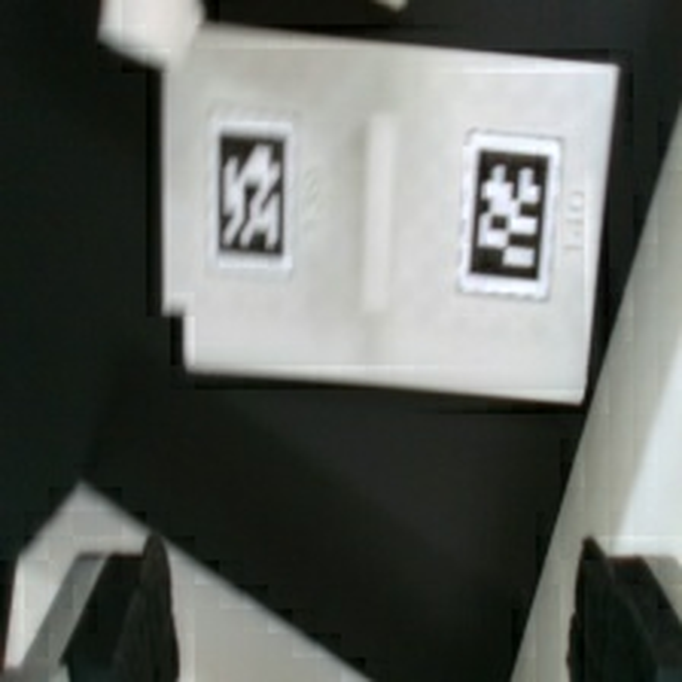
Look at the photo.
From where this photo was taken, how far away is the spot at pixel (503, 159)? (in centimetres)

13.6 centimetres

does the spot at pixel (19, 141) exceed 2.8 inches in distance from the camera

Yes

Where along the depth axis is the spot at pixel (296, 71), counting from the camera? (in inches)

5.3 inches

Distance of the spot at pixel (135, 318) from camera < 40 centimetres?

Yes

